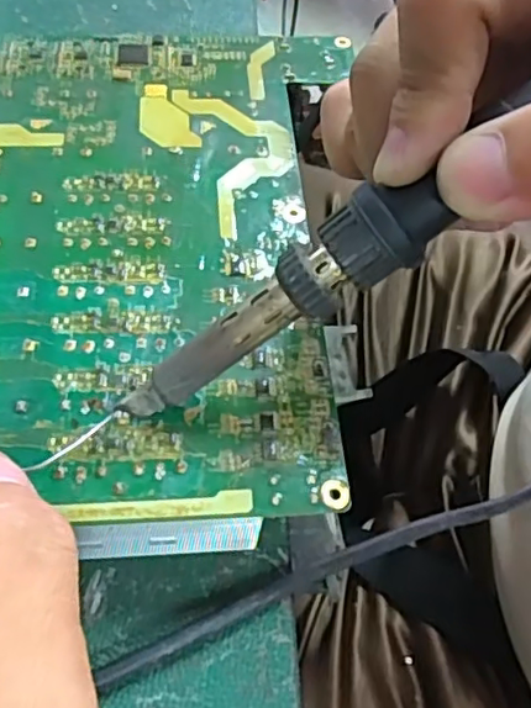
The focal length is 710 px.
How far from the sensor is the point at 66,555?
124 millimetres

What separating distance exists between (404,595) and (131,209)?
0.981 ft

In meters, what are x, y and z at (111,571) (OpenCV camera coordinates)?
(-0.044, 0.061, 0.210)

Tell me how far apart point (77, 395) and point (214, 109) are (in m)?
0.124

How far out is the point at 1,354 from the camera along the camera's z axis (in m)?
0.200

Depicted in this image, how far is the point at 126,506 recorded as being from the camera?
18.4 cm

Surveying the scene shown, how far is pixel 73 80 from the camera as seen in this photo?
0.259 metres

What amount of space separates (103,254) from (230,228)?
43mm

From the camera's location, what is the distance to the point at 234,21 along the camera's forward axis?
1.123ft

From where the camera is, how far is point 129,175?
0.779ft

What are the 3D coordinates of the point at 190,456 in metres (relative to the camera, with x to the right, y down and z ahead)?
(-0.020, 0.026, 0.191)

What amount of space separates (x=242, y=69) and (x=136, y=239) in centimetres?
9.5

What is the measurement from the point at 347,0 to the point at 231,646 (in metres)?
1.729

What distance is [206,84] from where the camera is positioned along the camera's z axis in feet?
0.863

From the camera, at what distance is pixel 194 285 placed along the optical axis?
0.219m

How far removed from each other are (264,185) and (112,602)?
13.9 cm

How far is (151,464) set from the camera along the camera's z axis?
0.189 m

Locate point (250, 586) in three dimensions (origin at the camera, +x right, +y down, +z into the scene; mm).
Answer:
(-5, 65, 211)

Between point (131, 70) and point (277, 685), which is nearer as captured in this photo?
point (277, 685)
